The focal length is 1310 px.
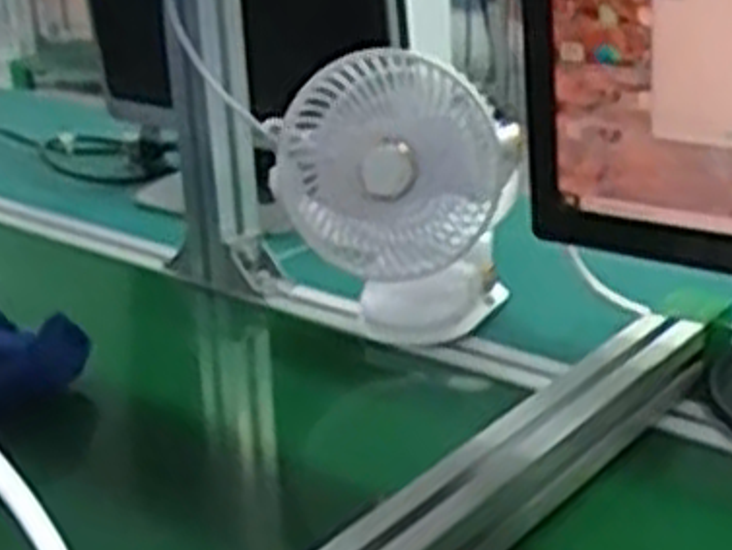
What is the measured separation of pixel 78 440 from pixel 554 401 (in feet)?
1.163

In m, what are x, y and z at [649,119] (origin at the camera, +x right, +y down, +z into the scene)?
(0.167, -0.091, 0.769)

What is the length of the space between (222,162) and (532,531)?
0.443 meters

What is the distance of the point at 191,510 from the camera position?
41.74 inches

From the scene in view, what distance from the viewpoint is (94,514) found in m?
0.943

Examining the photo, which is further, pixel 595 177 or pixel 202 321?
pixel 202 321

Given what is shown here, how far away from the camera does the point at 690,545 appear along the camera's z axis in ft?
2.462

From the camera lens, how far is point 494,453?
25.97 inches

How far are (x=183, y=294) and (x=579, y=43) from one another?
39.6 centimetres

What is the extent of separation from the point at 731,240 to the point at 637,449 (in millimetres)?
144

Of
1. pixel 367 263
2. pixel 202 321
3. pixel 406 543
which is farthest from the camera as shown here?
pixel 202 321

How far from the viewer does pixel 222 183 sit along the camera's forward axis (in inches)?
39.68

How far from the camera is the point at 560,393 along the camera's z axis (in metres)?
0.709

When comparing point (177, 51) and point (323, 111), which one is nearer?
point (323, 111)

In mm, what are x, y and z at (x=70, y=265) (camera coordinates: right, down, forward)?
(-249, -7, 1124)

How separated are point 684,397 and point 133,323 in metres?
0.488

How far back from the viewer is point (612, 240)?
844 mm

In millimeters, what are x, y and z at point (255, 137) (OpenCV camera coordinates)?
(-83, -104, 1007)

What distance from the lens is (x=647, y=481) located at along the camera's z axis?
2.448 ft

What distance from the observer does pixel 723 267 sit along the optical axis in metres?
0.825

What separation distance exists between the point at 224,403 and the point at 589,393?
386 millimetres

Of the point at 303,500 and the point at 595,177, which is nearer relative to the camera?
the point at 595,177

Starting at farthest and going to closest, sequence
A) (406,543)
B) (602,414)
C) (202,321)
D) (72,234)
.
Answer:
(72,234) → (202,321) → (602,414) → (406,543)
